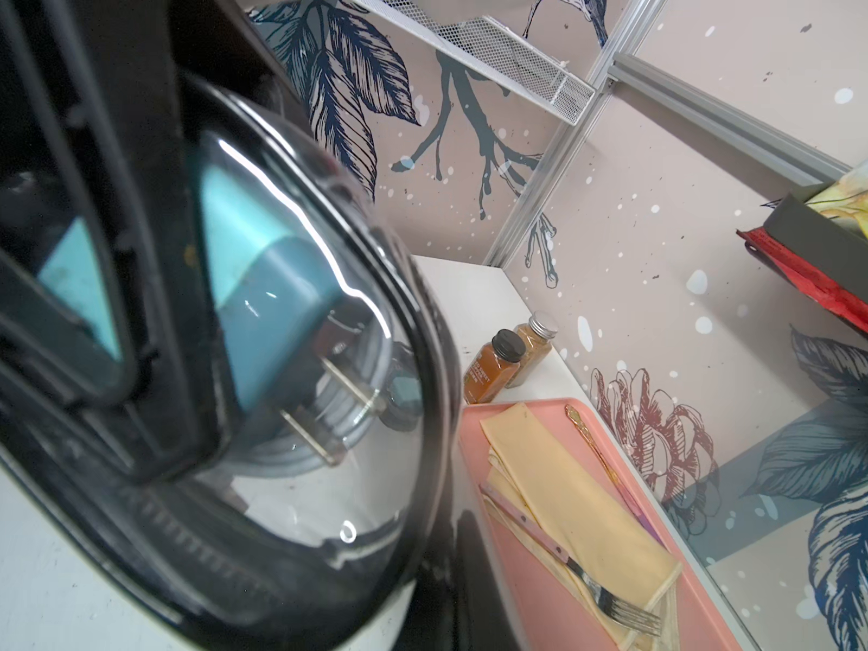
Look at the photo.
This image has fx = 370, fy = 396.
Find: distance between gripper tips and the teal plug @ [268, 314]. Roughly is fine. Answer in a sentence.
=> Measured at the fingertips, my distance to the teal plug @ [268, 314] is 7 centimetres.
